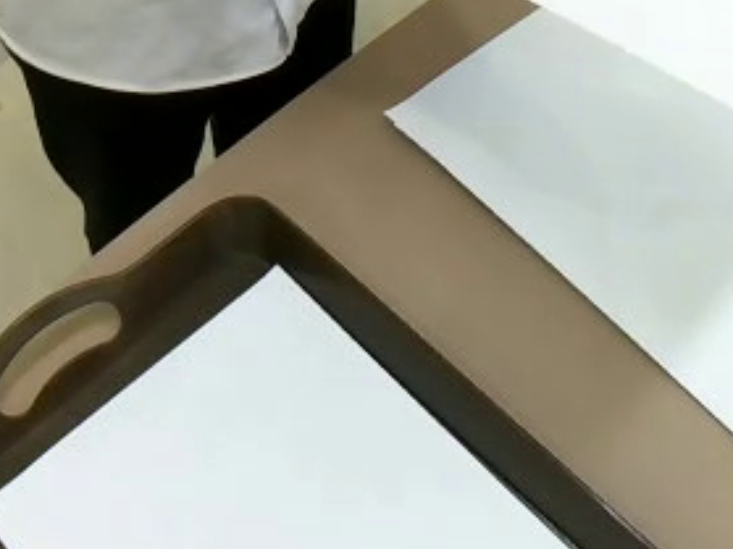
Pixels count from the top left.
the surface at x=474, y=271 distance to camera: 53 cm
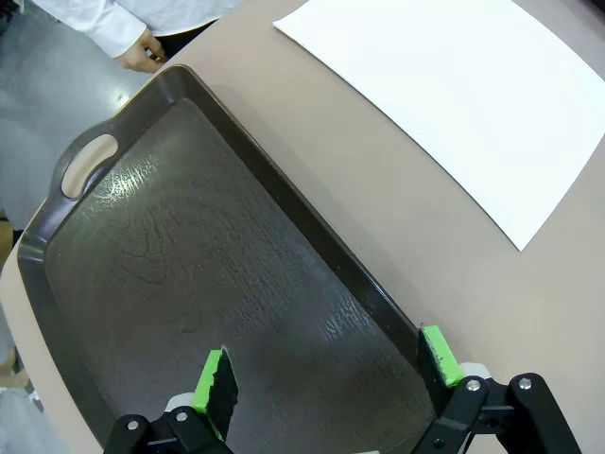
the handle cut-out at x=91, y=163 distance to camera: 30 cm
